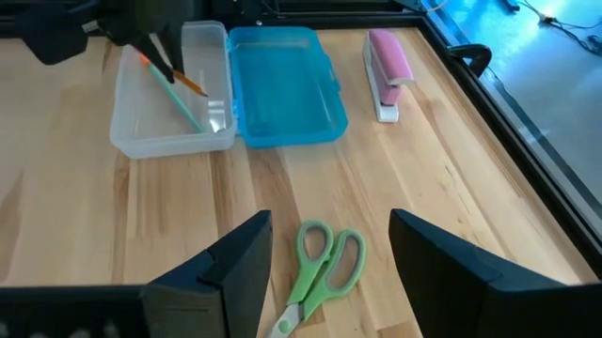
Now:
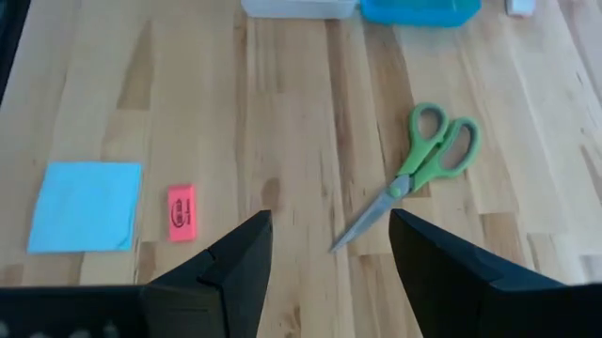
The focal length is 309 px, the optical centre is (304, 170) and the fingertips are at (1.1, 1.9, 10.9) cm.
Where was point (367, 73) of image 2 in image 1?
[252, 198]
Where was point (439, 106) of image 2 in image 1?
[323, 223]
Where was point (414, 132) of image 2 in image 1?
[300, 254]
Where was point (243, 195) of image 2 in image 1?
out of view
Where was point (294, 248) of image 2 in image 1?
out of view
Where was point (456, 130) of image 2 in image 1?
[341, 245]
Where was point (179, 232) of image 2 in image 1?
out of view
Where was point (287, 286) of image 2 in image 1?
out of view
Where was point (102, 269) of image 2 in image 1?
out of view
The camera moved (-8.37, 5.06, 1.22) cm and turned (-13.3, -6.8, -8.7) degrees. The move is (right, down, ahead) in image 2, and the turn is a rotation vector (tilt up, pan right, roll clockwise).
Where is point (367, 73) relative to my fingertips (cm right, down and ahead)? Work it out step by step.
Match in image 1: (252, 198)
Lens distortion: small
With the camera's turn undone = (252, 198) rotated by (13.3, 6.8, 8.7) degrees = (291, 121)
Parallax in x = 291 - 367 = -76 px
Pixels from centre = 291 - 304 = -13 px
Depth = (focal length · move right - pixels from centre · move ahead) / parallax = (309 · (-8.37) - (-13) · 1.22) / (-76) = (-2586.33 - (-15.86)) / (-76) = -2570.47 / (-76) = 33.8 cm
Right of the camera = (x - centre x) · depth / focal length = (367 - 304) · 33.8 / 309 = 6.9 cm
Down from the camera = (y - centre y) · depth / focal length = (73 - 170) · 33.8 / 309 = -10.6 cm
From the fingertips = (right, down, depth) - fingertips = (6.9, -10.6, 33.8) - (1.1, 1.9, 10.9) = (5.8, -12.5, 22.9) cm
Between the fingers? no
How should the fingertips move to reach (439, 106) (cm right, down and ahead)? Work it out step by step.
Match in image 1: (323, 223)
Lens distortion: small
With the camera's turn undone = (323, 223) rotated by (13.3, 6.8, 8.7) degrees = (357, 156)
Parallax in x = 357 - 439 = -82 px
Pixels from centre = 357 - 304 = 53 px
Depth = (focal length · move right - pixels from centre · move ahead) / parallax = (309 · (-8.37) - 53 · 1.22) / (-82) = (-2586.33 - 64.66) / (-82) = -2650.99 / (-82) = 32.3 cm
Right of the camera = (x - centre x) · depth / focal length = (439 - 304) · 32.3 / 309 = 14.1 cm
Down from the camera = (y - centre y) · depth / focal length = (106 - 170) · 32.3 / 309 = -6.7 cm
From the fingertips = (right, down, depth) - fingertips = (14.1, -6.7, 32.3) - (1.1, 1.9, 10.9) = (13.0, -8.6, 21.4) cm
Between the fingers? no
